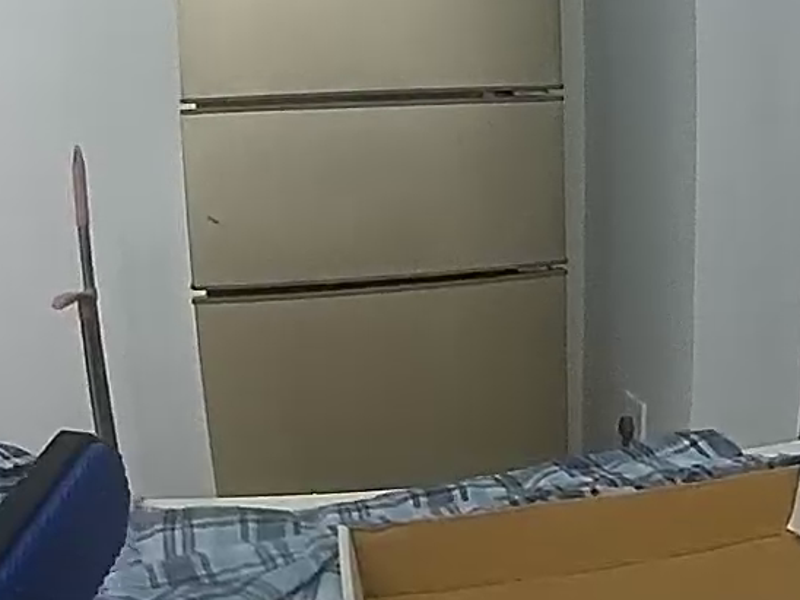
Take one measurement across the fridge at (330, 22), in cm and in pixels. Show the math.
Actual size ≈ 51.4 cm
Opposite edges: (179, 27), (559, 15)
Size in the image = √((559 − 179)² + (27 − 15)²) = 380 px
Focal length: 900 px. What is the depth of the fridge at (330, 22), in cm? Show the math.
Distance = focal length × actual size / size in the image = 900 × 51.4 / 380 = 121.7 cm
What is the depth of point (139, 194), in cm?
154.8
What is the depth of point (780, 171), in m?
1.462
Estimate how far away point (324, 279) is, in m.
1.174
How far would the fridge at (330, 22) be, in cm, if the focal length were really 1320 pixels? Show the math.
Distance = focal length × actual size / size in the image = 1320 × 51.4 / 380 = 178.5 cm
